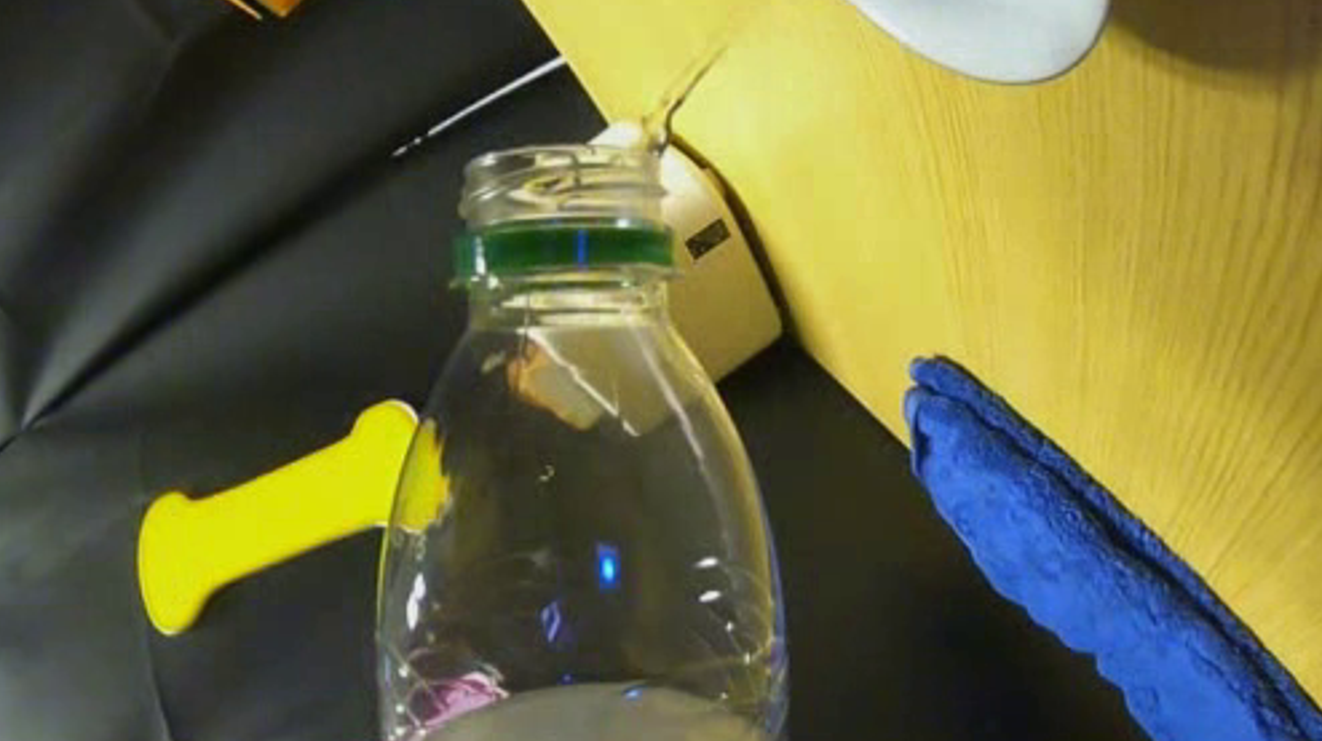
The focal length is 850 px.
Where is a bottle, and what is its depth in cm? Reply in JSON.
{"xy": [582, 651], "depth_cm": 9.4}
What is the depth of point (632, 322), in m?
0.099
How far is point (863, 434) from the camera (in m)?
0.572
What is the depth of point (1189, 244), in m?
0.150
